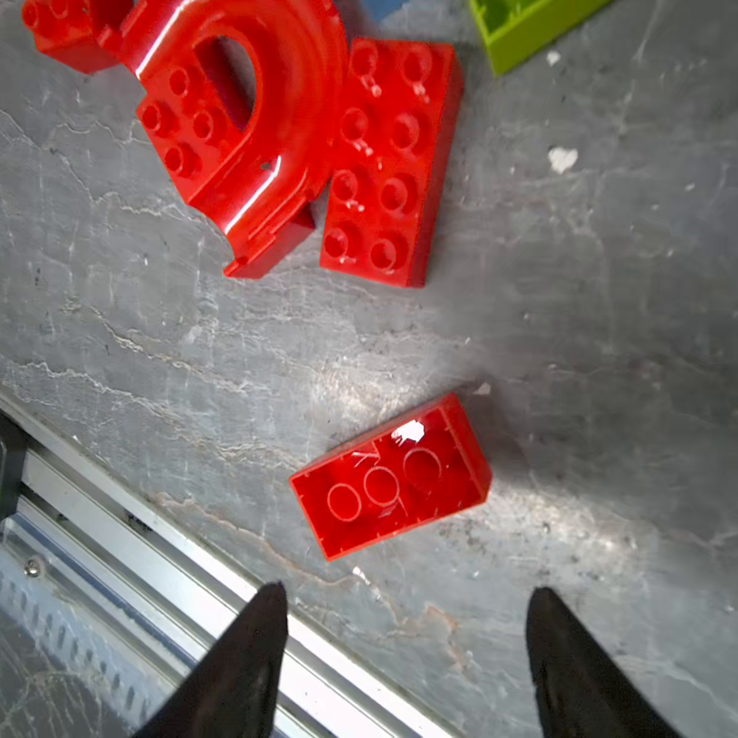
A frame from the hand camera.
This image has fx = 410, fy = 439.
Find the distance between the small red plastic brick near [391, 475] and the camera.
0.138 m
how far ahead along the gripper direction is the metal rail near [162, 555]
0.086 m
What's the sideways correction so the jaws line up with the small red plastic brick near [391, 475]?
left 0.005 m
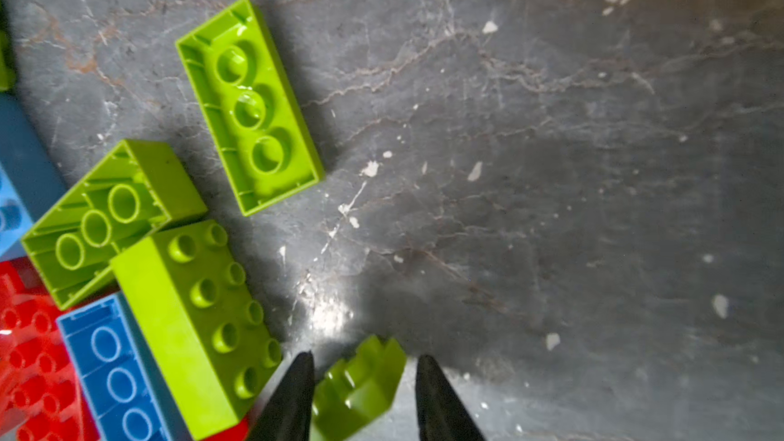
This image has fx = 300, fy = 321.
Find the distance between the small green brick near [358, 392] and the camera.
0.094 m
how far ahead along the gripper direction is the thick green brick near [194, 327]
0.009 m
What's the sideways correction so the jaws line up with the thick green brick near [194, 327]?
left 0.054 m
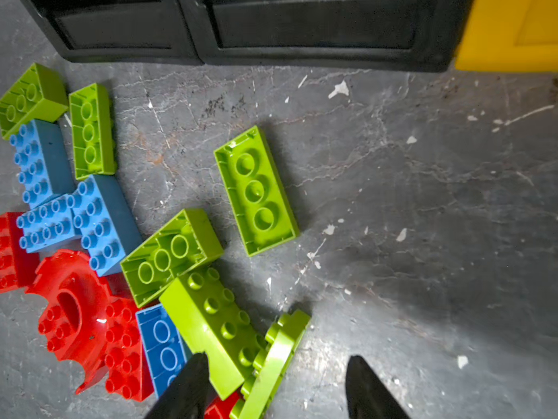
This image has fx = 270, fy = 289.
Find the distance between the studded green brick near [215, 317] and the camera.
0.151 m
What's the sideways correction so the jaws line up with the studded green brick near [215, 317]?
left 0.034 m
